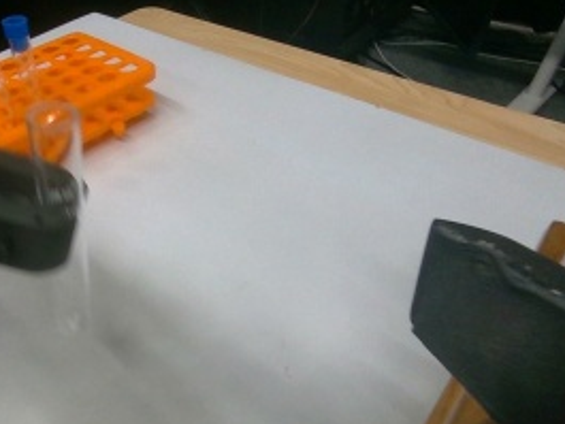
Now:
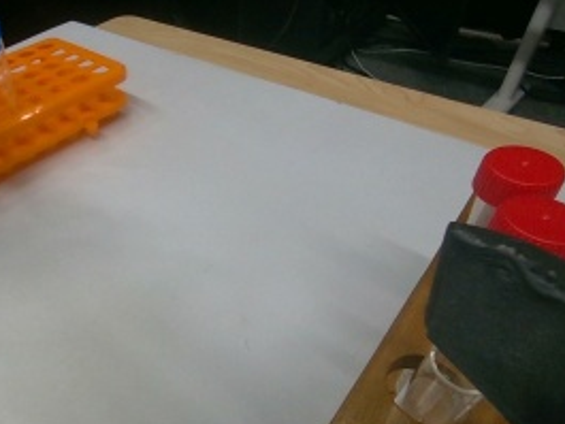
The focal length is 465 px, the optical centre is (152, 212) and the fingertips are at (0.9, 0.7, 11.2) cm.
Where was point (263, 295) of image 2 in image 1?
[303, 316]
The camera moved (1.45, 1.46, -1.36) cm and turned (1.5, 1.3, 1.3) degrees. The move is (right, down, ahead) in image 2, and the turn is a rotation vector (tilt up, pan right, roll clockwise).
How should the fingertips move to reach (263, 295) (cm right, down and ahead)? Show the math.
Match in image 1: (303, 316)
Lens distortion: small
Corrected for the turn = (303, 316) rotated by (-1.5, -1.3, -1.3) degrees = (295, 325)
Parallax in x = 295 - 263 = 32 px
Pixels from centre = 295 - 152 = 143 px
Depth = (focal length · move right - pixels from centre · move ahead) / parallax = (465 · 1.45 - 143 · (-1.36)) / 32 = (674.25 - (-194.48)) / 32 = 868.73 / 32 = 27.1 cm
Right of the camera = (x - centre x) · depth / focal length = (263 - 152) · 27.1 / 465 = 6.5 cm
Down from the camera = (y - centre y) · depth / focal length = (295 - 212) · 27.1 / 465 = 4.8 cm
From the fingertips = (right, down, depth) - fingertips = (6.5, 4.8, 27.1) - (0.9, 0.7, 11.2) = (5.6, 4.1, 15.9) cm
If I closed now, would that point be between the fingertips? no
